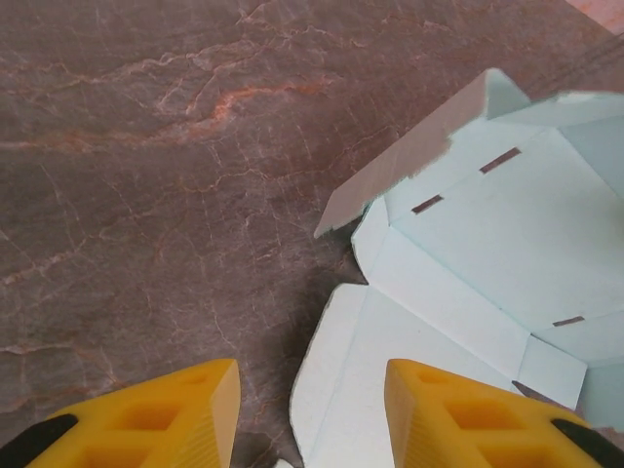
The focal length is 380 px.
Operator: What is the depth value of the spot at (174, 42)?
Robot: Approx. 19.9 cm.
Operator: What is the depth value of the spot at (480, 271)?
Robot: Approx. 25.1 cm.
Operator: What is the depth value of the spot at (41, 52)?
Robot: Approx. 16.5 cm.
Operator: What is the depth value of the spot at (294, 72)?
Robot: Approx. 23.6 cm.
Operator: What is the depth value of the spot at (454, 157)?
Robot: Approx. 19.1 cm.
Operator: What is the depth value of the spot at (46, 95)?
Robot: Approx. 16.2 cm.
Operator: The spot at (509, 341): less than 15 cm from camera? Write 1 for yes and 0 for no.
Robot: 0
